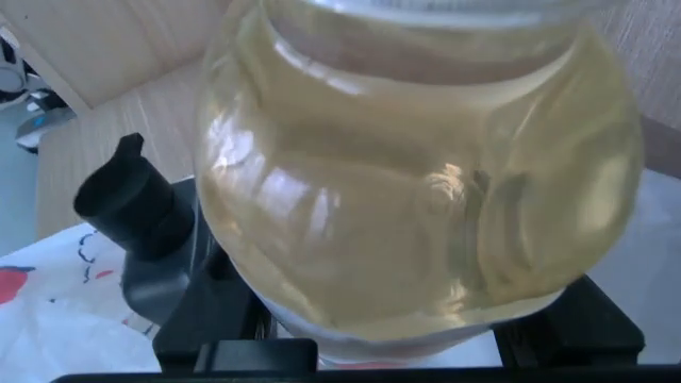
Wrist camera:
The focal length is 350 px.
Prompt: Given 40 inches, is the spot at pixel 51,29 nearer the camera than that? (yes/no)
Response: Yes

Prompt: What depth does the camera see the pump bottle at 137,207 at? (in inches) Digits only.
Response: 5.1

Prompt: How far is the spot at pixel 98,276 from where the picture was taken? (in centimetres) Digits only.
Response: 20.1

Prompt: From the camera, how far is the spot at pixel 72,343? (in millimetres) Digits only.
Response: 182

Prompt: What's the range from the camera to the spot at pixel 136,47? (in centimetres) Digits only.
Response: 46.6

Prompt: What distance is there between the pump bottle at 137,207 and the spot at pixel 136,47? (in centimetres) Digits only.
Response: 44.0

